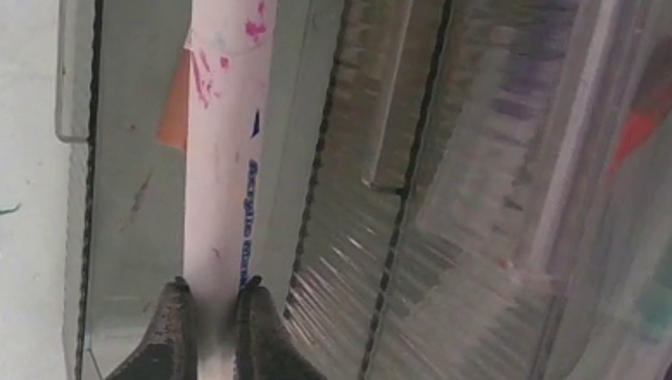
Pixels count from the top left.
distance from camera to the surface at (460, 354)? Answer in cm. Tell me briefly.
The estimated depth of the surface at (460, 354) from the camera is 16 cm.
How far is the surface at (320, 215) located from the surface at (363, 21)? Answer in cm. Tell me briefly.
Straight-line distance, the surface at (320, 215) to the surface at (363, 21): 5 cm.
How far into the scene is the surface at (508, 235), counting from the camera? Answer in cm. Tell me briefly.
From where the picture was taken, the surface at (508, 235) is about 15 cm away.
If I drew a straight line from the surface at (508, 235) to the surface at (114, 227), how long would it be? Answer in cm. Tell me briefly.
Straight-line distance, the surface at (508, 235) to the surface at (114, 227): 14 cm.
